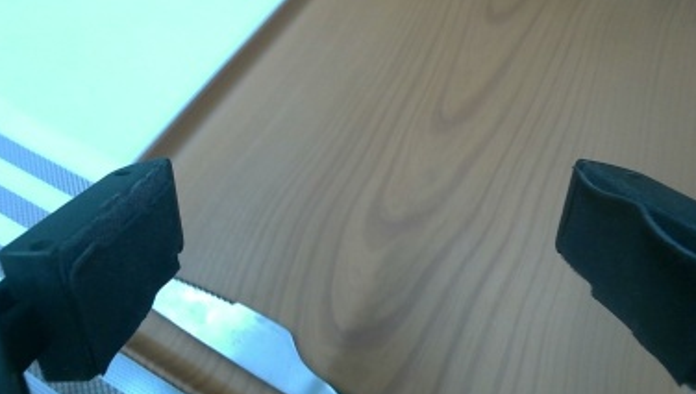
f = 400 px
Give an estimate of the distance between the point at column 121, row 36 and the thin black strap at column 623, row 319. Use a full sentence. I can't tell, because I don't see any thin black strap.
The point at column 395, row 332 vs the point at column 67, row 171: is the first one nearer the camera? Write 1 for yes and 0 for no. 1
Estimate the distance from the camera to the serrated blade. Use a full sentence. The serrated blade appears at a camera distance of 6.4 inches.
